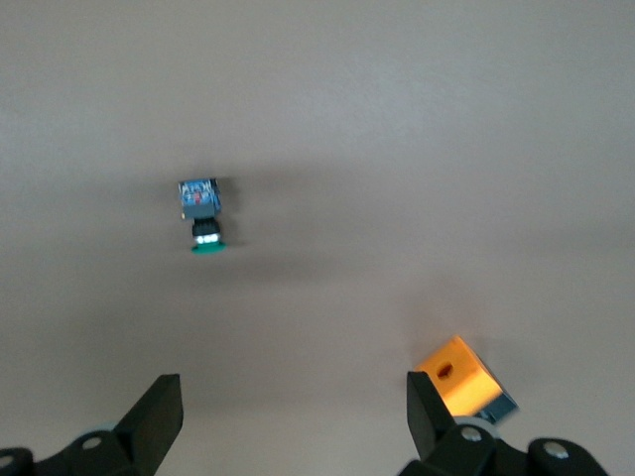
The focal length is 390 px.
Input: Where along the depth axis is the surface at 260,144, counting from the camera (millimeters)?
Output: The camera is 407 millimeters from the surface at 260,144.
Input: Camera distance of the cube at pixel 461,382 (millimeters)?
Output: 401 millimeters or so.
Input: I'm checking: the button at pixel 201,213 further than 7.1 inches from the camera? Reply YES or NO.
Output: YES
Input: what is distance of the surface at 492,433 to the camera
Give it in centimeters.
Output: About 10.9 centimeters.
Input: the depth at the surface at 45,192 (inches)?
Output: Around 16.5 inches.
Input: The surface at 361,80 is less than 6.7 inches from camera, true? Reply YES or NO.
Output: NO
